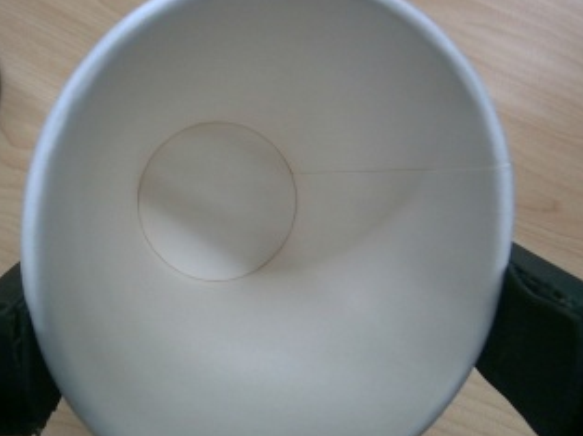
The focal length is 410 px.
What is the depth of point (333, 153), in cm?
10.0
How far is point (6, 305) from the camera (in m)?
0.060
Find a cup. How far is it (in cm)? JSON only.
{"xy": [259, 227], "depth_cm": 12.6}
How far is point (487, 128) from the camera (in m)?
0.071
